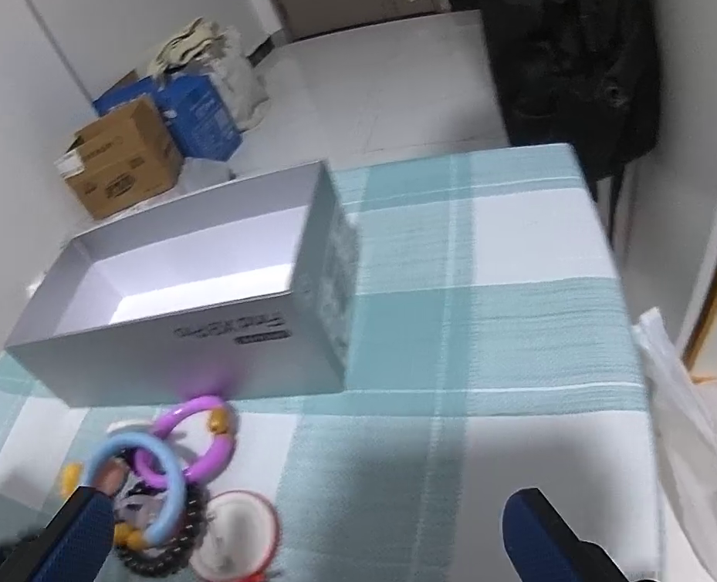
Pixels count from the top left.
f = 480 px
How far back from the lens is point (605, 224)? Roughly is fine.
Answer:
The z-distance from the camera to point (605, 224) is 624 millimetres.
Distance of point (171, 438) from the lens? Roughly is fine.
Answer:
The z-distance from the camera to point (171, 438) is 212 millimetres.
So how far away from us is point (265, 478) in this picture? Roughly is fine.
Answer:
In this image, the depth of point (265, 478) is roughly 184 millimetres.
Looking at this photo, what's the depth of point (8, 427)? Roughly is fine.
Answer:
The scene depth at point (8, 427) is 253 millimetres.
